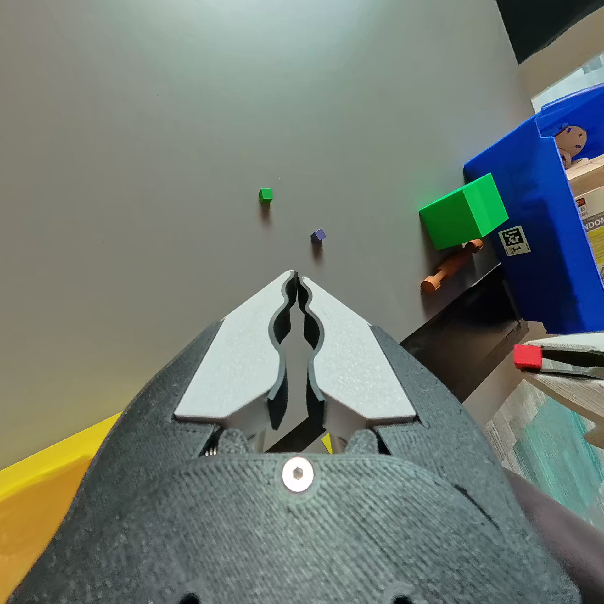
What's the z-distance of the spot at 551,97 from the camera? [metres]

2.013

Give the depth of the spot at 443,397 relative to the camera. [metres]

0.070

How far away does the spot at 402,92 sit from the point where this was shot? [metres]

0.339

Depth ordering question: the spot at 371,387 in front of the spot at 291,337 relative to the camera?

Yes

